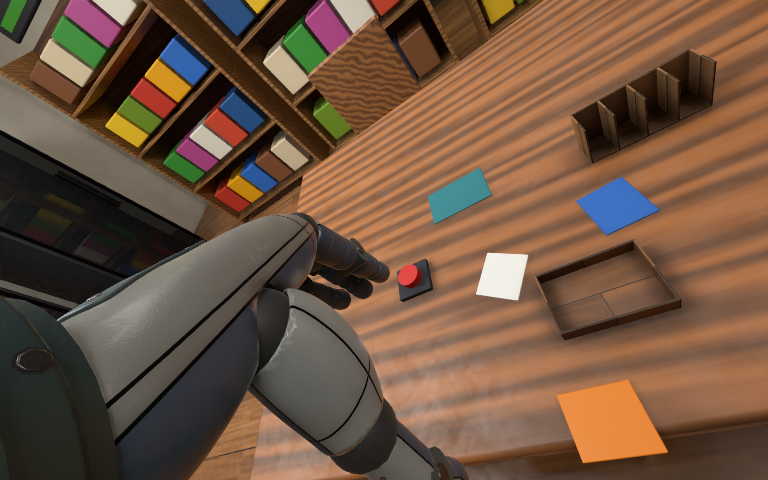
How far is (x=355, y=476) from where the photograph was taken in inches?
19.47

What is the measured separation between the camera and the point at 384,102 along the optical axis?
1567mm

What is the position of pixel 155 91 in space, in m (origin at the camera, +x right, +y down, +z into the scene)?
(-1.735, -1.127, 2.390)

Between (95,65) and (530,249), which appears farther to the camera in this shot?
(95,65)

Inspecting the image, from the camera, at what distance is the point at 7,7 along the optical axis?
7.055 feet

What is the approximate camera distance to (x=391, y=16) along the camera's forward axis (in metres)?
2.11

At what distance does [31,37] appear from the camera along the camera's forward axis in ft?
10.29

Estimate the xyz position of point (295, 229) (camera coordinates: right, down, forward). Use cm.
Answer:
(-3.1, -0.4, 11.0)

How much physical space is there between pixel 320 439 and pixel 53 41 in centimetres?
331.1

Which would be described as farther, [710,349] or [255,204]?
[255,204]

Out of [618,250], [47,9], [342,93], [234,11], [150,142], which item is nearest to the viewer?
[618,250]

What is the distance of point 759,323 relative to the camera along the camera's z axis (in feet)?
1.06

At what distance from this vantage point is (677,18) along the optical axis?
1.881 feet

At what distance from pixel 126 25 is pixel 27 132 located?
2484 mm

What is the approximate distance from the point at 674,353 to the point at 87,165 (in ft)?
17.22

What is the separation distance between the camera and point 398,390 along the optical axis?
0.52 meters

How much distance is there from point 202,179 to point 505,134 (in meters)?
3.17

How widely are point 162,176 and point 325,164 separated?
14.537ft

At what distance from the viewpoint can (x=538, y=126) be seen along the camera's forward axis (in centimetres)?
64.0

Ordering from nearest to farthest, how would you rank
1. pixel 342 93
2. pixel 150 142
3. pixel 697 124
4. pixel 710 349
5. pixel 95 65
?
pixel 710 349 < pixel 697 124 < pixel 342 93 < pixel 95 65 < pixel 150 142

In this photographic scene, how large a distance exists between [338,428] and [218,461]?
2.28 metres

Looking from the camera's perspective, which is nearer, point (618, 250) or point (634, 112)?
point (618, 250)

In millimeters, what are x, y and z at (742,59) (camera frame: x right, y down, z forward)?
(532, -268, 467)
